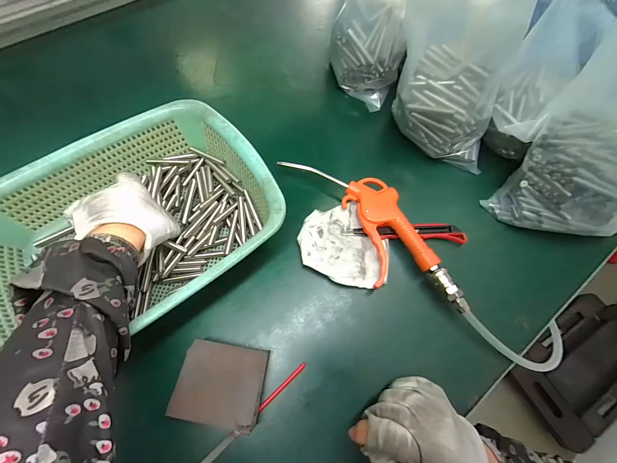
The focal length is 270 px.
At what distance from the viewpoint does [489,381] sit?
291 mm

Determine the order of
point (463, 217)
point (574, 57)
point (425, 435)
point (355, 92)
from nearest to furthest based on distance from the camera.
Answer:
point (425, 435) → point (574, 57) → point (463, 217) → point (355, 92)

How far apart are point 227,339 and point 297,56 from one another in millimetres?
634

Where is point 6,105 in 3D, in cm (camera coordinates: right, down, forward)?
(-54.2, -22.6, 48.4)

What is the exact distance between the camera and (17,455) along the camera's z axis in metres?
0.134

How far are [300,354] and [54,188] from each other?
33.7cm

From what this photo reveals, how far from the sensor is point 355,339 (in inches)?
12.01

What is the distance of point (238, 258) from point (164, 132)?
20.9 cm

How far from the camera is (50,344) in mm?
167

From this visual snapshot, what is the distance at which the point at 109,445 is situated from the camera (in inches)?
6.68

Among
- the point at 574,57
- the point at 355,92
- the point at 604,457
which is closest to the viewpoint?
the point at 574,57

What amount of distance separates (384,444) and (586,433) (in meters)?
1.182

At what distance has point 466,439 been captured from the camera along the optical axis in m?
0.224

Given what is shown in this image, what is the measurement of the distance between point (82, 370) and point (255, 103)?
683 mm

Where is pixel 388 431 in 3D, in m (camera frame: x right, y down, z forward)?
(0.061, 0.153, 0.206)

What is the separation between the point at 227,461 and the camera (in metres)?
0.259

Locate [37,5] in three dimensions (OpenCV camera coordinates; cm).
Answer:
(-47.4, -39.6, 47.2)

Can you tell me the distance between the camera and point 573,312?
1063 millimetres

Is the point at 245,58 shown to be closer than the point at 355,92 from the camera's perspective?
No

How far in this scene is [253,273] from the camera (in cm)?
32.3

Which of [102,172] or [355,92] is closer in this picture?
[102,172]

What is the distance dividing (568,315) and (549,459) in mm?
1132
